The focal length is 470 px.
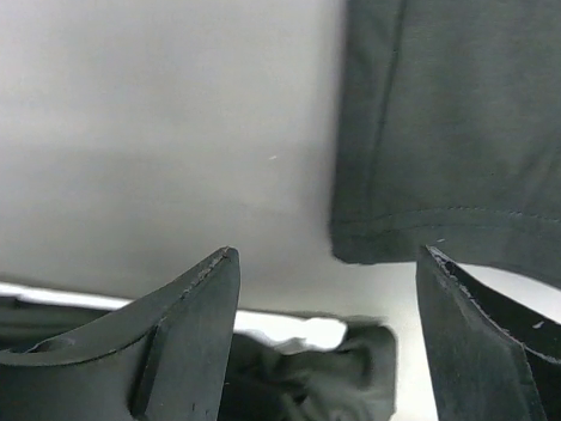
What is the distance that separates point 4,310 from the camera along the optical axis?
17.8 cm

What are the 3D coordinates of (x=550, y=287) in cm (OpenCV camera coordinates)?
(10.5, 3.0, 17.2)

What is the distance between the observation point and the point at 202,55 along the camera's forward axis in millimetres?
133

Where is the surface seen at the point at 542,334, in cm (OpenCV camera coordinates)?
(4.5, 2.2, 7.7)

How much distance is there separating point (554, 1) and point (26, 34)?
14.2 cm

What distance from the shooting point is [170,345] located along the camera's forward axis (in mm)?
90

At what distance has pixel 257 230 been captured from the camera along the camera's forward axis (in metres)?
0.17

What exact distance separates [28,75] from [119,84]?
0.090 ft

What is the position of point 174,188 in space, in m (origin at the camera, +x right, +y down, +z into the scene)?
(-0.036, -0.008, 0.164)

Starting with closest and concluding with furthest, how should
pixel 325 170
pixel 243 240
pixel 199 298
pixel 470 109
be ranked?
1. pixel 199 298
2. pixel 470 109
3. pixel 325 170
4. pixel 243 240

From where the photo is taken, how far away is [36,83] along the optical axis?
0.476ft

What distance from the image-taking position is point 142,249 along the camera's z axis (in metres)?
0.18

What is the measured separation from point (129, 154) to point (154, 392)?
0.309 ft

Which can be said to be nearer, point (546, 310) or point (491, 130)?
point (491, 130)

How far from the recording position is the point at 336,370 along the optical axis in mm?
184

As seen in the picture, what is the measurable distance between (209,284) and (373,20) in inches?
3.13

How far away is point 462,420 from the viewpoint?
9.6 centimetres

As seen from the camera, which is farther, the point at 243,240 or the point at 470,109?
the point at 243,240

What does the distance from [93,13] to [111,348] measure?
0.10 m

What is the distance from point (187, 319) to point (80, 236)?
103 millimetres

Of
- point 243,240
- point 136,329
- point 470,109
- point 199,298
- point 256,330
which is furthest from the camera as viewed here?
point 256,330

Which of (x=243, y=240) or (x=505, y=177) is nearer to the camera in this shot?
(x=505, y=177)

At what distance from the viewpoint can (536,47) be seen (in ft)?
0.39
